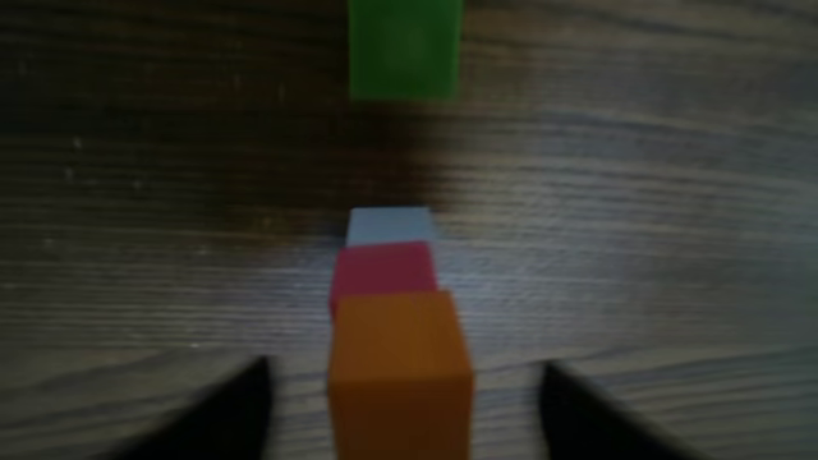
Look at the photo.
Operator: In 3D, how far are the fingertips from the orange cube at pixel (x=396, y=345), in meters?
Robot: 0.023 meters
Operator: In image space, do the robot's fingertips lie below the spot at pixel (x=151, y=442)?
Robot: no
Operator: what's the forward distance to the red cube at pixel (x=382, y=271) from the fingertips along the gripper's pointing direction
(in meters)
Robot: 0.017 meters
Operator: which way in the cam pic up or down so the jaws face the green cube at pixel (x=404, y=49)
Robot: up
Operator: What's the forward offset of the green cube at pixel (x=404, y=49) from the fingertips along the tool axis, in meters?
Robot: 0.035 meters
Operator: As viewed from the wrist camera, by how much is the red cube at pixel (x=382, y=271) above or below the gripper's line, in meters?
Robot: 0.020 meters up
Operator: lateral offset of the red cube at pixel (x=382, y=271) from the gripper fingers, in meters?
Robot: 0.006 meters left
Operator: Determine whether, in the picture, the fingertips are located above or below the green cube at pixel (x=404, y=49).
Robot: below
